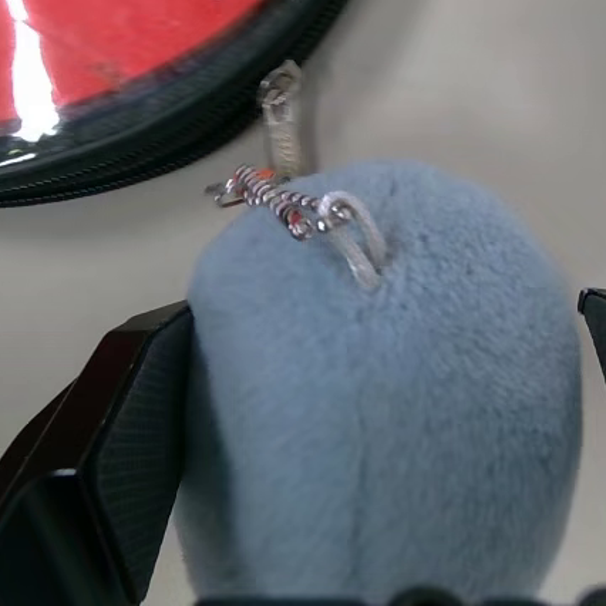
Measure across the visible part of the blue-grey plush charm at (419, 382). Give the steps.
True size ≈ 6.0 cm
Edge pixels: (190, 377), (581, 387)
Apparent size = sqrt((581 - 190)^2 + (387 - 377)^2) = 391 px
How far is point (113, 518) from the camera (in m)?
0.06
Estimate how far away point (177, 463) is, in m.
0.08
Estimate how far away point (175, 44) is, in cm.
11.7
